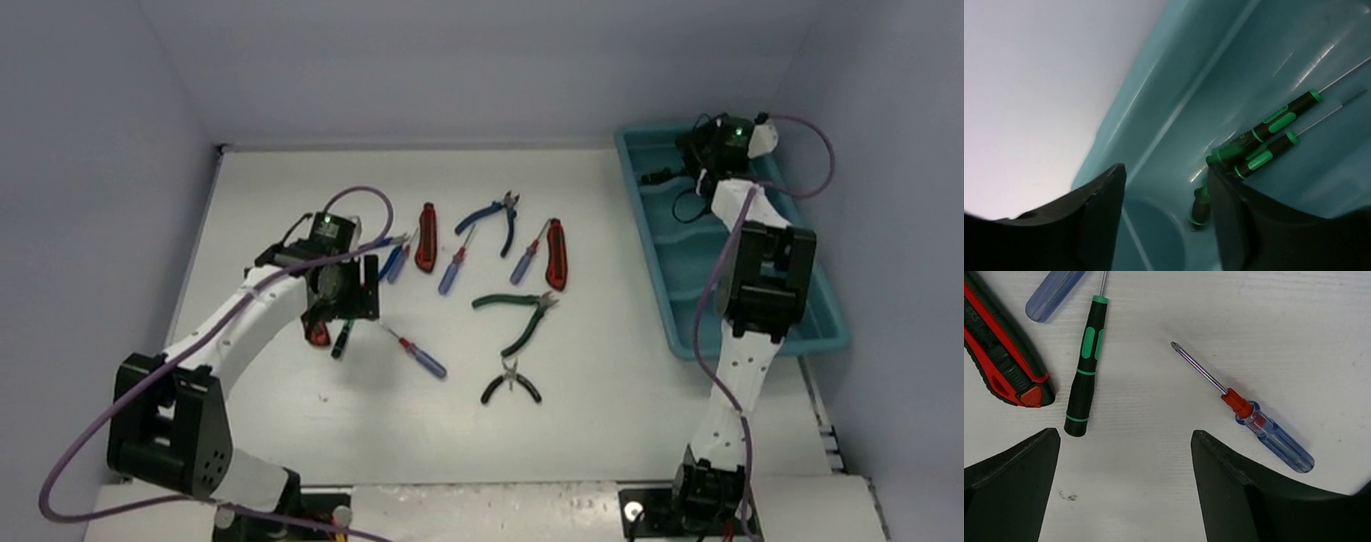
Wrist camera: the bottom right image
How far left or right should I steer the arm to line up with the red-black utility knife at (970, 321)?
left 9.7 centimeters

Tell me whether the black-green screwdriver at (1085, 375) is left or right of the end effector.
left

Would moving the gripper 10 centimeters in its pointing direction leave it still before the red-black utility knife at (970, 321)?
no

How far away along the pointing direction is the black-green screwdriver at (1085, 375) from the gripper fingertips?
approximately 5.9 centimeters

